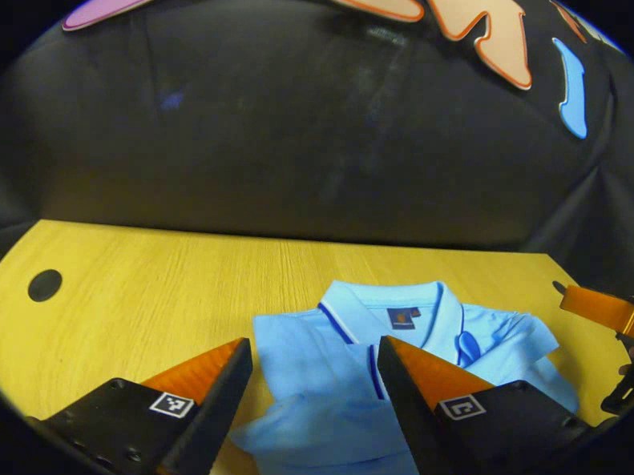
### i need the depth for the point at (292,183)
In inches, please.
Its depth is about 10.3 in.

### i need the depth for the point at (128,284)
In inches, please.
Its depth is about 7.7 in.

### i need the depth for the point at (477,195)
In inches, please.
Its depth is about 12.0 in.

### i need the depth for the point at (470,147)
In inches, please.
Its depth is about 10.2 in.

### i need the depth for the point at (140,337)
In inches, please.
Its depth is about 6.0 in.

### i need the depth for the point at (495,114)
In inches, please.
Its depth is about 9.1 in.

